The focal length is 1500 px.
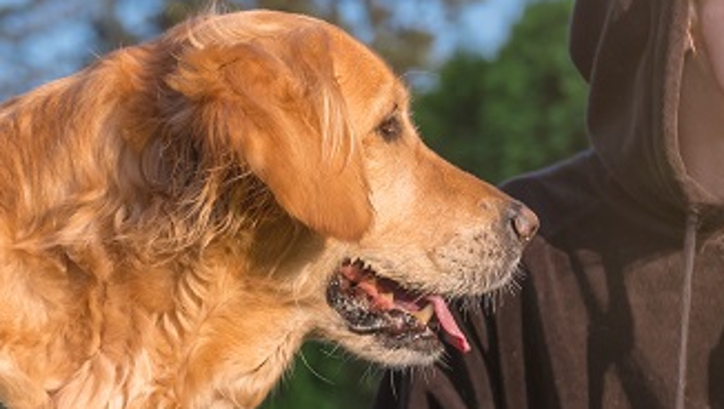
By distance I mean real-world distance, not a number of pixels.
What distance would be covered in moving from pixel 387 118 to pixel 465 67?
9140 millimetres

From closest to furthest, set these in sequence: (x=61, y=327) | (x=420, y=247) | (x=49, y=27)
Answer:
(x=61, y=327) → (x=420, y=247) → (x=49, y=27)

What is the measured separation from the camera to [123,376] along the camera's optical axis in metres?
2.62

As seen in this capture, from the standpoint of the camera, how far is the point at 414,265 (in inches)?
120

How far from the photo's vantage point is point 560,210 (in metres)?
3.20

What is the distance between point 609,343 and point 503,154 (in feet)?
27.2

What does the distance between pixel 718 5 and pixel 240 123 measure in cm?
107

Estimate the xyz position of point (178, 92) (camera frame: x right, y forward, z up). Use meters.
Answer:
(-0.33, 2.67, 0.20)

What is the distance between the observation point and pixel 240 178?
105 inches

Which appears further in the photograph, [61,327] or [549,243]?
[549,243]

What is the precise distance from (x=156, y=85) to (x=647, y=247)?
3.47 ft

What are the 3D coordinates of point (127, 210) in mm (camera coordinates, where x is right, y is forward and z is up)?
(-412, 2615, -9)

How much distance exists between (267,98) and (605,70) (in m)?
0.99

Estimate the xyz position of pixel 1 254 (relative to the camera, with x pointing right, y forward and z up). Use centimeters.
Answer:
(-62, 254, -9)

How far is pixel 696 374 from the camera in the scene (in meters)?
2.95

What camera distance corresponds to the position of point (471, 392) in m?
2.99

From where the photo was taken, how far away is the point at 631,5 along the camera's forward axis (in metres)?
3.17

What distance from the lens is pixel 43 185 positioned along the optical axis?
8.49 feet

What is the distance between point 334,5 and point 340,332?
72.0 feet

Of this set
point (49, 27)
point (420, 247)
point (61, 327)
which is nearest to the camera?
point (61, 327)

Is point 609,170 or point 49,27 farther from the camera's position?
point 49,27

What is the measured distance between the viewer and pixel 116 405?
260 centimetres

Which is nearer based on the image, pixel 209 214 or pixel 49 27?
pixel 209 214
